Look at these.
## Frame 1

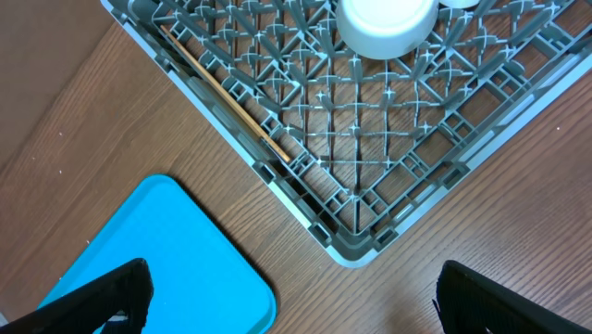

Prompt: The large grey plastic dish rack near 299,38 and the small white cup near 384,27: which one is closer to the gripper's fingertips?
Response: small white cup

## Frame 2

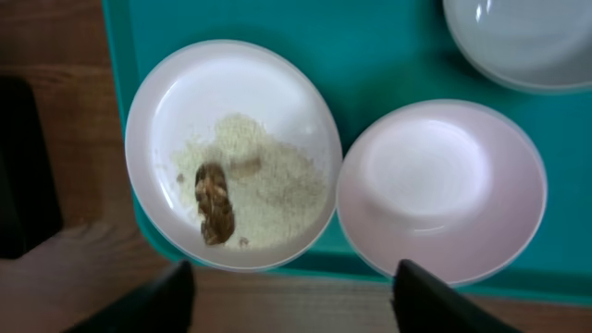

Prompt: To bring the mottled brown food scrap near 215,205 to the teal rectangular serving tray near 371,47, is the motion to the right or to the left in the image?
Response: right

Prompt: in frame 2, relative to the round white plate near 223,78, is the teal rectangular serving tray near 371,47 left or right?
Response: right

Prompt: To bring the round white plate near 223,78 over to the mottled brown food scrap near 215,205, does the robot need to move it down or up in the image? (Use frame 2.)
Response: down

